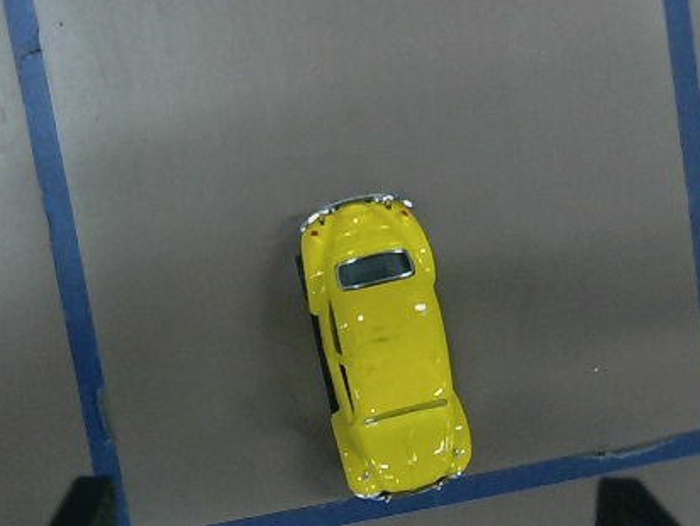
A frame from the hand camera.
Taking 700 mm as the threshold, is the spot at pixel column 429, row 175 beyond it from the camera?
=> no
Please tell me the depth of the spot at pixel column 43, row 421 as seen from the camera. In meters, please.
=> 0.291 m
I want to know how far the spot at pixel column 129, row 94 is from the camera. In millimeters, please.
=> 278 mm
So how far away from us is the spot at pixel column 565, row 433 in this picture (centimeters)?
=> 32.0 cm
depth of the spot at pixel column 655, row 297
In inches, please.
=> 12.5 in
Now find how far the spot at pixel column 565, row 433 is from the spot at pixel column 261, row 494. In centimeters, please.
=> 12.1 cm
